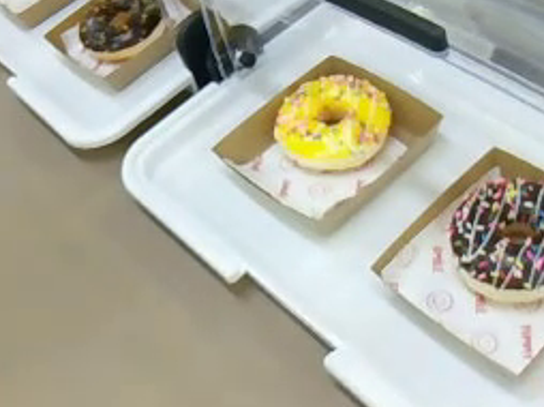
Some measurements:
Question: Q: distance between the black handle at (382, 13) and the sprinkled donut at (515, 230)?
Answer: 17.9 centimeters.

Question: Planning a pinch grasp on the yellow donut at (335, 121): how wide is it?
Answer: 9.2 centimeters.

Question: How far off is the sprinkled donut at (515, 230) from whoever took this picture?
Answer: 49.8 centimeters.

